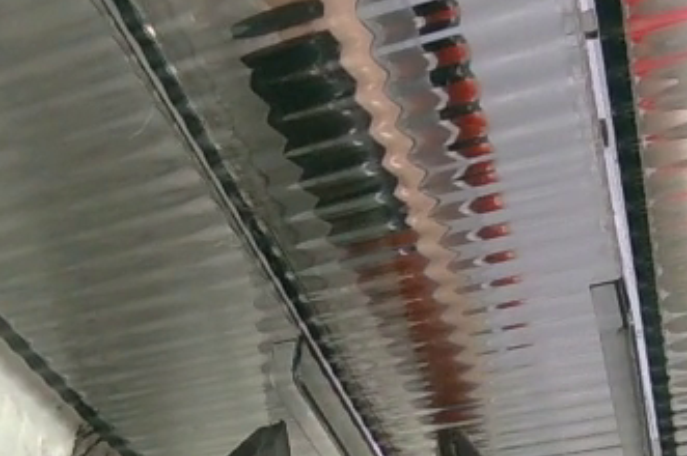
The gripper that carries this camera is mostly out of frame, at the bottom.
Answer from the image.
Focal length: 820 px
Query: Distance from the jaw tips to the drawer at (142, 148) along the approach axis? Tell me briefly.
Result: Estimated 0.013 m.
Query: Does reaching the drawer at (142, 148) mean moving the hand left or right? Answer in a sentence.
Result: I'd say left.
